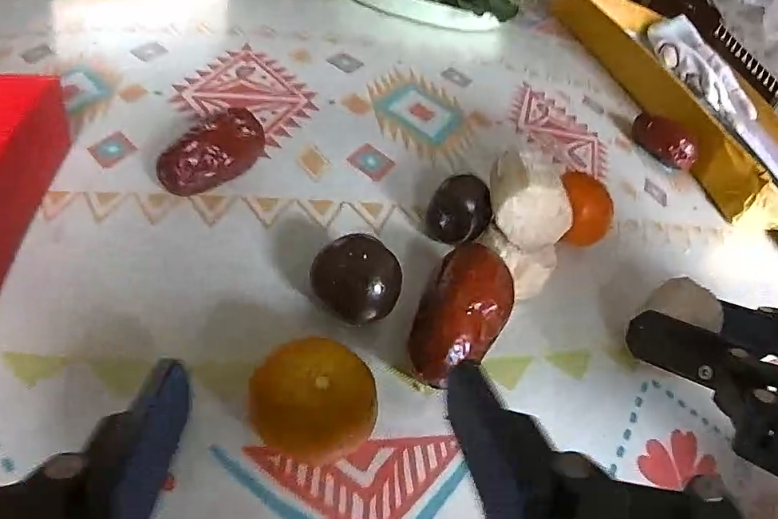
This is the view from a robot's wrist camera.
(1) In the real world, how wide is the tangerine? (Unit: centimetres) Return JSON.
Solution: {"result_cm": 3.2}
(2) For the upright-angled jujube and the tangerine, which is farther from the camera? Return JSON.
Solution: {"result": "upright-angled jujube"}
